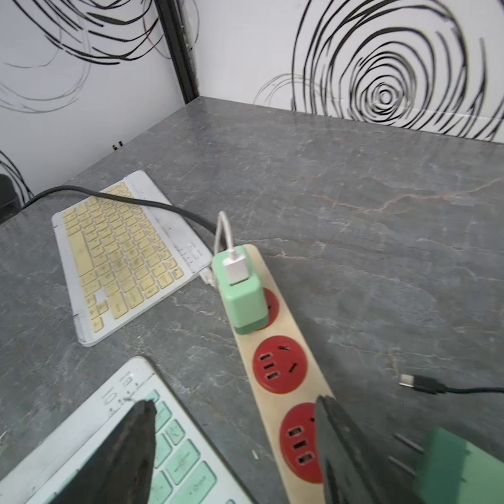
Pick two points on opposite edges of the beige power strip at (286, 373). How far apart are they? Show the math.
Physical size: about 4.6 cm
Edge pixels: (250, 385), (317, 363)
Size in the image = sqrt((317 - 250)^2 + (385 - 363)^2) = 71 px
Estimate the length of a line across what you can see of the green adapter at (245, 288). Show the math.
Physical size: about 2.6 cm
Edge pixels: (221, 297), (261, 283)
Size in the image = sqrt((261 - 221)^2 + (297 - 283)^2) = 42 px
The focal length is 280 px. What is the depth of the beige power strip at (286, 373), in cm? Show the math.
Distance = focal length * physical size / size in the image = 280 * 4.6 / 71 = 18.1 cm
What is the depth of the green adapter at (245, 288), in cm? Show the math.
Distance = focal length * physical size / size in the image = 280 * 2.6 / 42 = 17.3 cm
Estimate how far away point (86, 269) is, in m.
0.330
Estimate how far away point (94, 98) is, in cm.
54.2
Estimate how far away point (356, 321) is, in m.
0.229
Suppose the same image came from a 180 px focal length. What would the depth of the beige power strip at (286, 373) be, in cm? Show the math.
Distance = focal length * physical size / size in the image = 180 * 4.6 / 71 = 11.7 cm
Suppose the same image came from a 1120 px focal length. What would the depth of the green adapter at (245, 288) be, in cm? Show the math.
Distance = focal length * physical size / size in the image = 1120 * 2.6 / 42 = 69.3 cm
